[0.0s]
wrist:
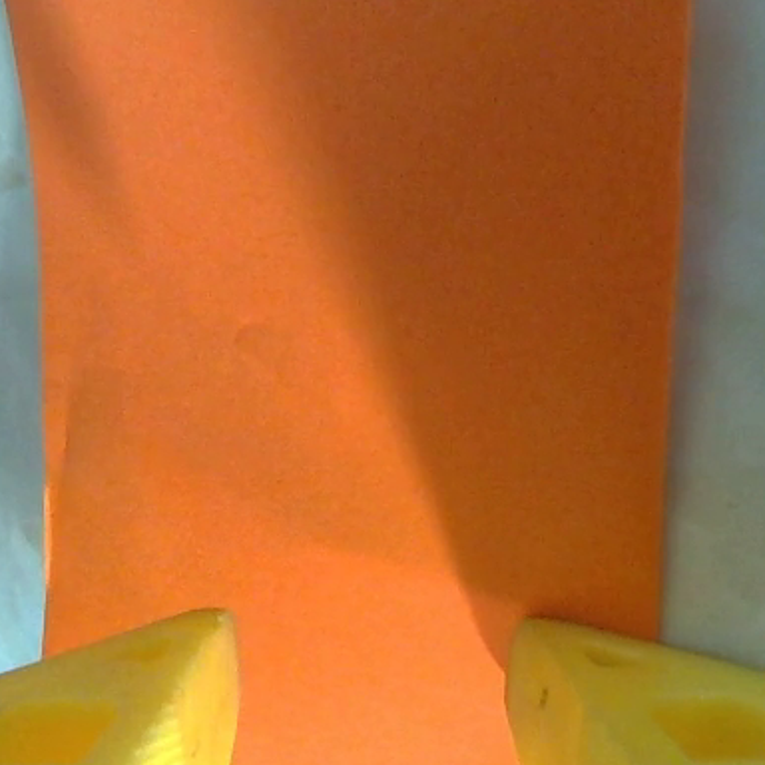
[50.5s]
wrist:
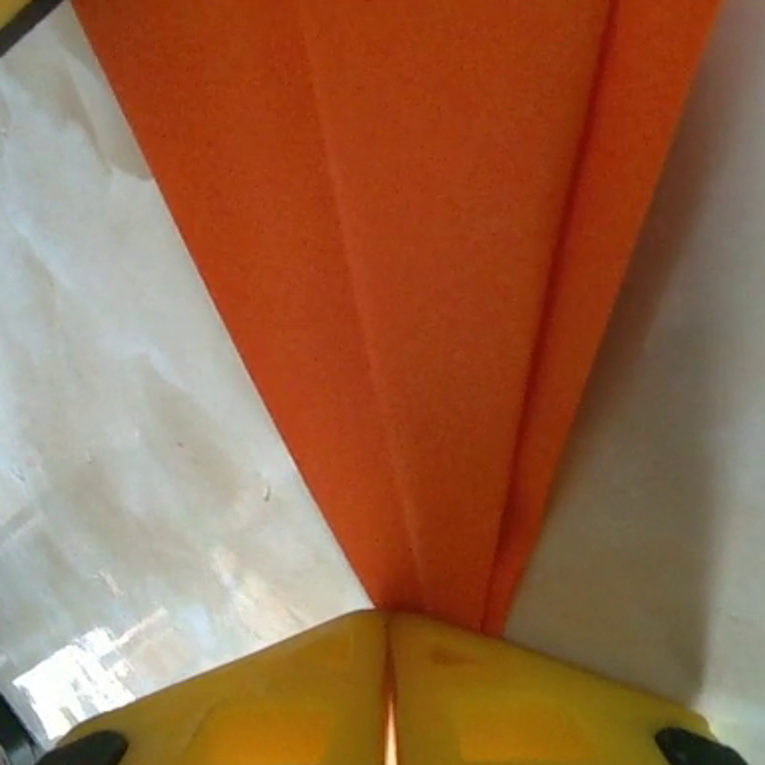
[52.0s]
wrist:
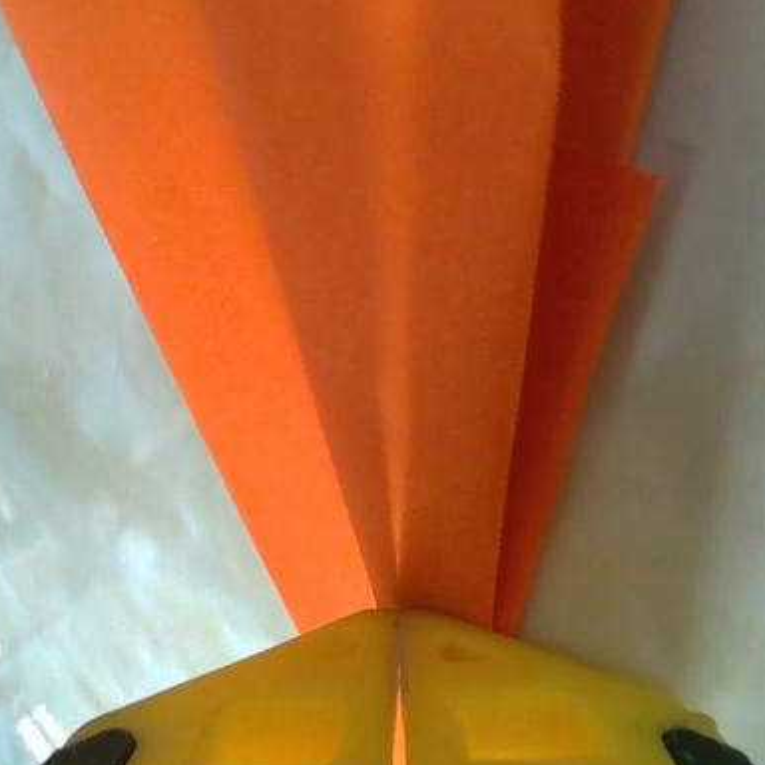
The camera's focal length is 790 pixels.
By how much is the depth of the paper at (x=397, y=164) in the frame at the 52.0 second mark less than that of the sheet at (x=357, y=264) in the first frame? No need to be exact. 2 cm
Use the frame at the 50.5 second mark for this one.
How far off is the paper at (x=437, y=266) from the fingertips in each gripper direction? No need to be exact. 0 cm to the right, 5 cm up, 1 cm back
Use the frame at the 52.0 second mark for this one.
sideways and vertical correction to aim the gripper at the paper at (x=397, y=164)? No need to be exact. 0 cm to the left, 6 cm up
